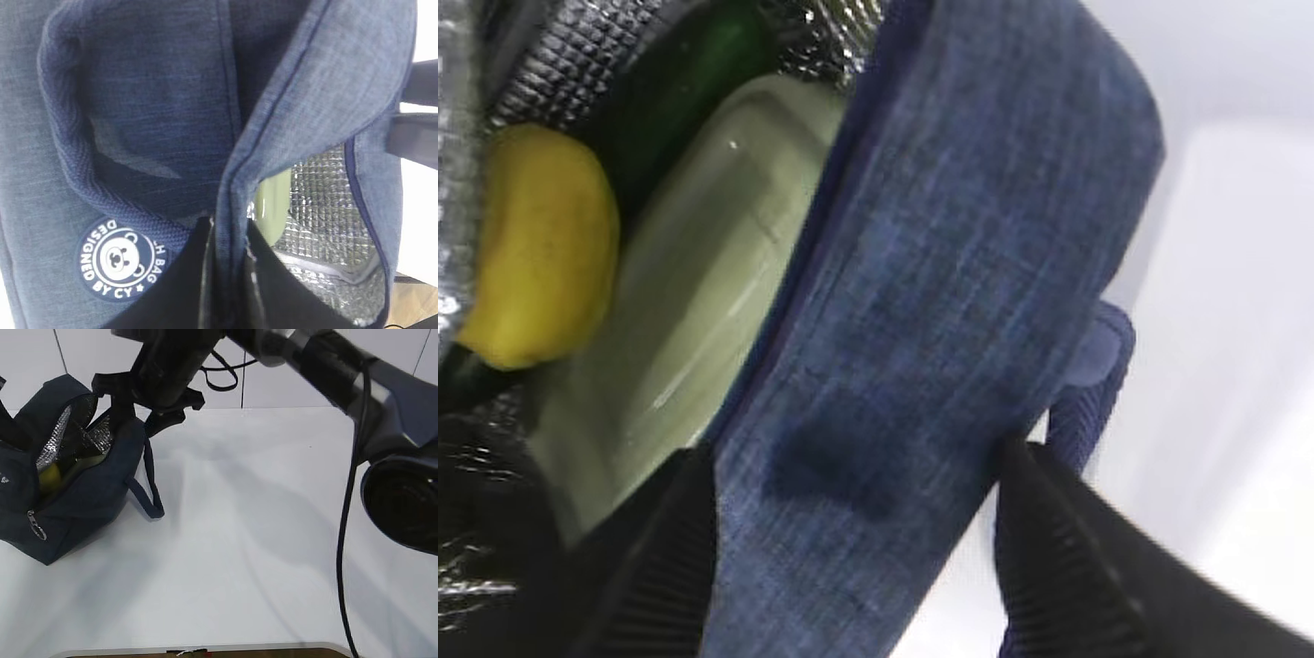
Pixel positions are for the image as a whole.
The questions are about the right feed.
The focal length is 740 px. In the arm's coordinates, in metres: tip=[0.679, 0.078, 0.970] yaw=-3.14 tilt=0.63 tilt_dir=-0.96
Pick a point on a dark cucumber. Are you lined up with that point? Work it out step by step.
Dark cucumber: pixel (682, 83)
Where the gripper would land, going straight down: (866, 489)
Gap right in the picture: about -0.097 m
Gap up in the picture: about 0.120 m
Picture right, in the arm's axes = (cos(yaw), sin(yaw)) = (cos(-3.14), sin(-3.14)) = (-1.000, -0.002)
Picture up, in the arm's axes = (-sin(yaw), cos(yaw)) = (0.002, -1.000)
Move = gap right * picture right + gap up * picture up = -0.097 * (-1.000, -0.002) + 0.120 * (0.002, -1.000) = (0.097, -0.120) m
Goal = tip + move = (0.679, 0.078) + (0.097, -0.120) = (0.776, -0.042) m
Distance to move = sqrt(0.097^2 + (-0.120)^2) = 0.154 m
Lined up (within 0.02 m)? 0.154 >= 0.02, so no
